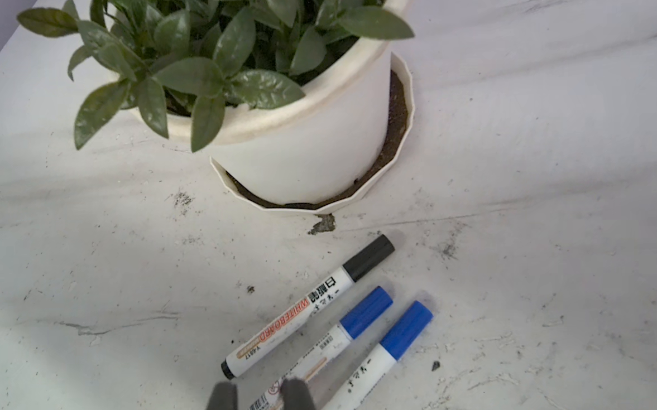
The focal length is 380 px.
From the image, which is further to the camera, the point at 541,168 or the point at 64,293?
the point at 64,293

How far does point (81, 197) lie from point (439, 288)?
323 millimetres

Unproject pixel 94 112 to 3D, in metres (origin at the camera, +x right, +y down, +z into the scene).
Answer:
(-0.083, -0.031, 0.119)

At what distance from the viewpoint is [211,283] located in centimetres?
28.1

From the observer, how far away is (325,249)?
277 millimetres

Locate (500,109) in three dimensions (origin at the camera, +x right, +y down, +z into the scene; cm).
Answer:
(11.7, -6.4, 29.1)

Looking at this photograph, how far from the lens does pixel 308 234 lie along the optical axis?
28.3cm

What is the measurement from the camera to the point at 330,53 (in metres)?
0.160

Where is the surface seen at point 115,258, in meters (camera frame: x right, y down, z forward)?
(-0.187, 0.044, 0.302)

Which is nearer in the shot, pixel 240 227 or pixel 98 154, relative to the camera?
pixel 240 227

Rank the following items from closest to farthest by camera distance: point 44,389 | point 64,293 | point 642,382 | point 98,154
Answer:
point 642,382, point 44,389, point 64,293, point 98,154

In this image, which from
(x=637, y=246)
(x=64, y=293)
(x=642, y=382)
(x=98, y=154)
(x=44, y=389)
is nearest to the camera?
(x=642, y=382)

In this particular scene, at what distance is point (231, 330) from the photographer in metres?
0.267

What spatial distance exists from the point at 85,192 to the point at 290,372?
0.259 m

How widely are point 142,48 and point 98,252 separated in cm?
22.4

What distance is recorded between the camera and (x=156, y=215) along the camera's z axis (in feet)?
1.016

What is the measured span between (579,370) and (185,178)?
291 mm

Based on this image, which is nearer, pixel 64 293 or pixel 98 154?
pixel 64 293

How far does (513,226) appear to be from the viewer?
0.264 meters

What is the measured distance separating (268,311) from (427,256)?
0.114 m

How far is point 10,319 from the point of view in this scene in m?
0.299

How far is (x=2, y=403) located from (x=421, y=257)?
13.83 inches

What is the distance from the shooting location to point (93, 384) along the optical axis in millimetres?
268
